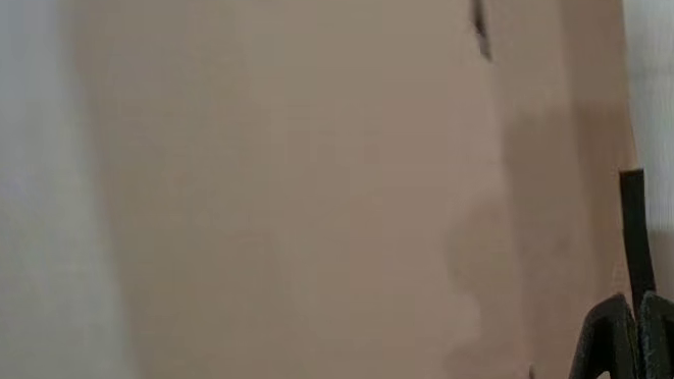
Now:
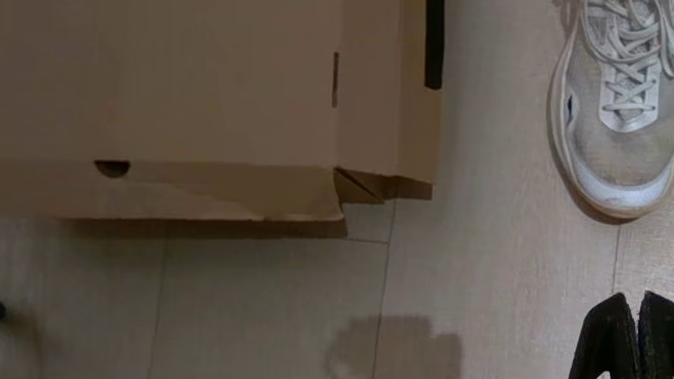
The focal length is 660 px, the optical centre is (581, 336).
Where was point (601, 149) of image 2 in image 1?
out of view
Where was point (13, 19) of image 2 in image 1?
[213, 359]
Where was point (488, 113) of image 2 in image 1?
out of view
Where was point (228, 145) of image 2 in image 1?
out of view
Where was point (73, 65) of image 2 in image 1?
out of view
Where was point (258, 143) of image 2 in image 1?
out of view
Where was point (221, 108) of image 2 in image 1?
out of view
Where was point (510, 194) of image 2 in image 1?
out of view
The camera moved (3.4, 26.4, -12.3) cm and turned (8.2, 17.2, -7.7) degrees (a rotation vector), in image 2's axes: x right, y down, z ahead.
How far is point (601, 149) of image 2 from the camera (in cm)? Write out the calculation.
In image 1: out of view, so can't triangulate
Depth by eye ≈ 54.8 cm
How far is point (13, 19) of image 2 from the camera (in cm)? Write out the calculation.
In image 1: (213, 359)
Lens distortion: small
Without the rotation = (213, 359) rotated by (-8.2, -17.2, 7.7) degrees = (-124, 394)
Parallax in y = 394 - 19 = 375 px
Pixels from centre = 394 - 336 = 58 px
Depth = (focal length × move down - pixels from centre × move ahead) / parallax = (660 × 26.4 - 58 × (-12.3)) / 375 = (17424 - (-713.4)) / 375 = 18137.4 / 375 = 48.4 cm
